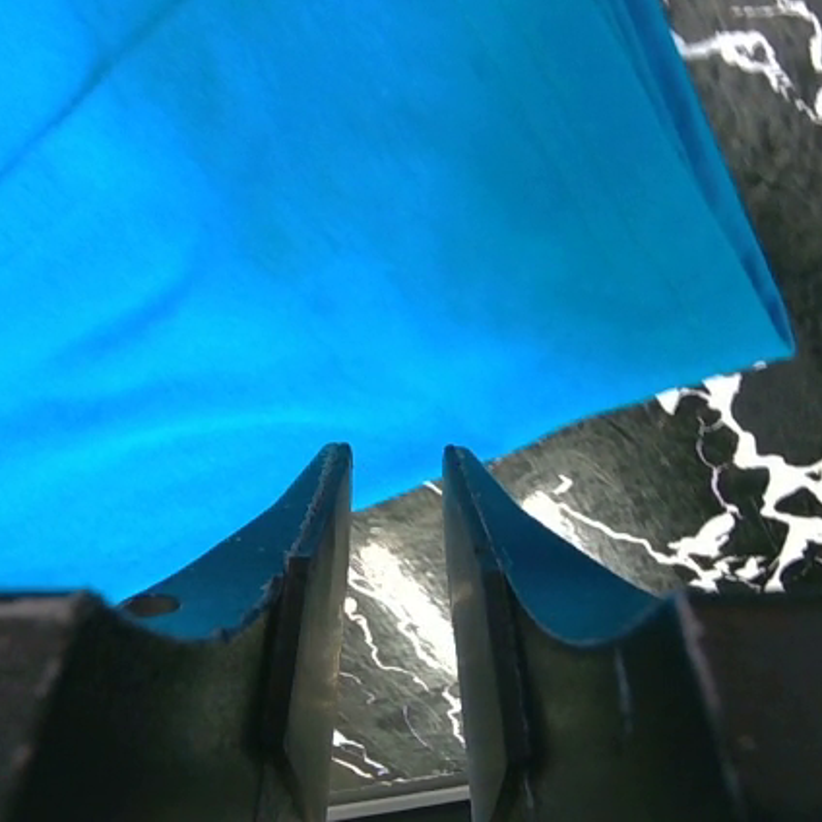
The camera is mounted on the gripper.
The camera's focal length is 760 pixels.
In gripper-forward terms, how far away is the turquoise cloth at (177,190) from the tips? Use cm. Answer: 5.5 cm
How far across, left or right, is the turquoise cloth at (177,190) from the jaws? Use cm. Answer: left: 4.8 cm
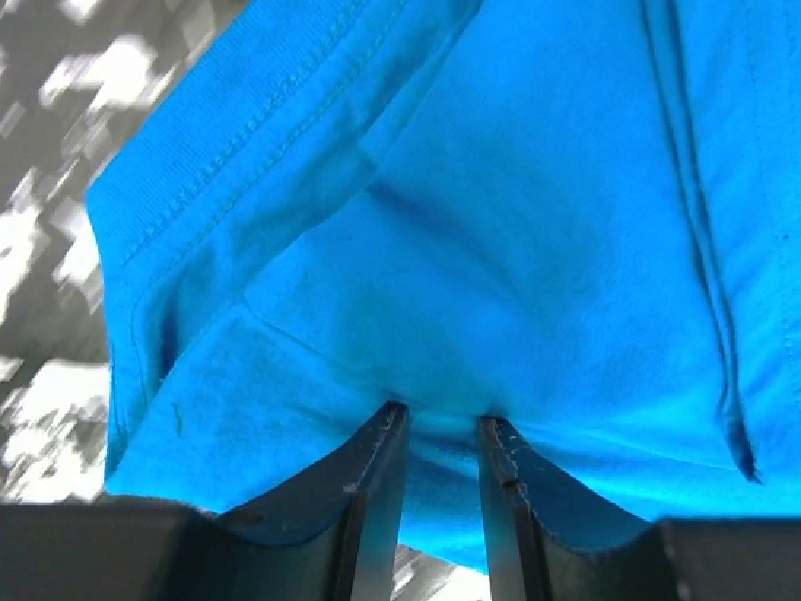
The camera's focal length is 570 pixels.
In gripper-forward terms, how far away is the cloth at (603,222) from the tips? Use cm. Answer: 1.8 cm
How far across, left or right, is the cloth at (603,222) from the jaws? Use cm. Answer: right: 3.6 cm
